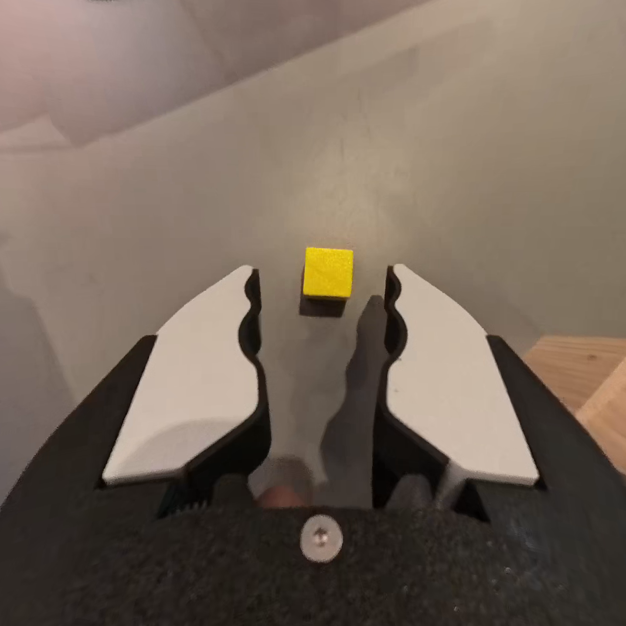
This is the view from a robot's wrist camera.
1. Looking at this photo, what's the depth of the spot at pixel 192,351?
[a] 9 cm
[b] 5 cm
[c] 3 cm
a
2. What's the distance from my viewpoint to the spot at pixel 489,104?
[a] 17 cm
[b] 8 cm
a
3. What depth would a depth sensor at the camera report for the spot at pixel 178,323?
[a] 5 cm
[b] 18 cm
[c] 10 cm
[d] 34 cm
c
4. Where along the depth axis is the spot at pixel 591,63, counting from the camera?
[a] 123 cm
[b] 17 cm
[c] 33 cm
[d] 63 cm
b
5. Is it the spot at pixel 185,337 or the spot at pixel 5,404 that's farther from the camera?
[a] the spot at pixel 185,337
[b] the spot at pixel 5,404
b
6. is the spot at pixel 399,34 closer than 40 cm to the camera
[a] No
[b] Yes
b
